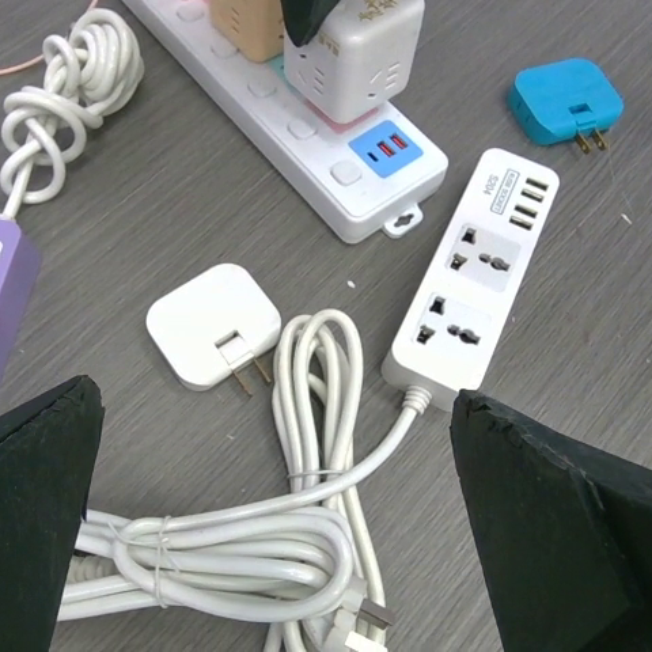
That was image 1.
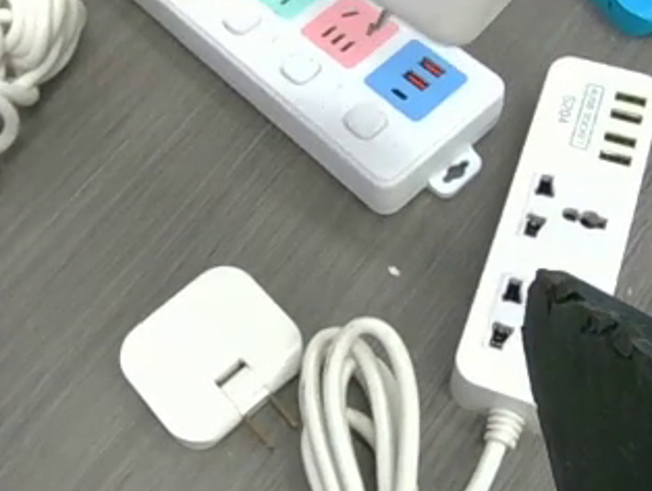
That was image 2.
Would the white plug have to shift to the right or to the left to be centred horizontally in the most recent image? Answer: right
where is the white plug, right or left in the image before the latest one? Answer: left
